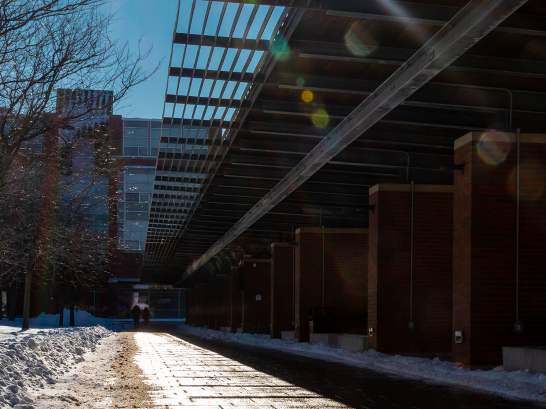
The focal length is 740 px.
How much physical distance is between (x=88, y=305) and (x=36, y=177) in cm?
5632

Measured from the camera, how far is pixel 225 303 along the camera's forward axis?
55.8 metres

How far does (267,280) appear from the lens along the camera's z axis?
43.1m

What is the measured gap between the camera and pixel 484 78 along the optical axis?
13.6 metres

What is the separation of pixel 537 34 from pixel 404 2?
2115 millimetres

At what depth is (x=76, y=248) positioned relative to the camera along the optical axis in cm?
2544

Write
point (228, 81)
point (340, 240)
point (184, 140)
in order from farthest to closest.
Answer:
point (340, 240) → point (184, 140) → point (228, 81)

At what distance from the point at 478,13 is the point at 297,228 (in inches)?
939

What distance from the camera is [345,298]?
97.5ft

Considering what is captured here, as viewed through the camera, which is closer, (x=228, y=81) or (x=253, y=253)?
(x=228, y=81)

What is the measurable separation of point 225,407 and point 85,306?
2487 inches

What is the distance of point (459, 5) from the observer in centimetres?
1043

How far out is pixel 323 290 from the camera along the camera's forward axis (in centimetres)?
2959

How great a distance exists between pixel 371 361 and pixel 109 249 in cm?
1682

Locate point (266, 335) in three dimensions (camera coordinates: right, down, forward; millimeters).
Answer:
(-325, 6811, 38418)

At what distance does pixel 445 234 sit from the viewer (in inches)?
797

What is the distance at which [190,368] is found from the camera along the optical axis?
1631 centimetres

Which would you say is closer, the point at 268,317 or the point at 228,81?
the point at 228,81

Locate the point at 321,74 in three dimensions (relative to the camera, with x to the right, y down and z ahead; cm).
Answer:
(90, -239, 1369)

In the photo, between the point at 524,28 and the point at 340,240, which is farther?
the point at 340,240

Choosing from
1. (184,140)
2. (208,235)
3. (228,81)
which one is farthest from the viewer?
(208,235)

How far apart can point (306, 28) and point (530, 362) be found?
6.80 meters

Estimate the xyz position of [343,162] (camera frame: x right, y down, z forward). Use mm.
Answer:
(1852, -1103, 19444)
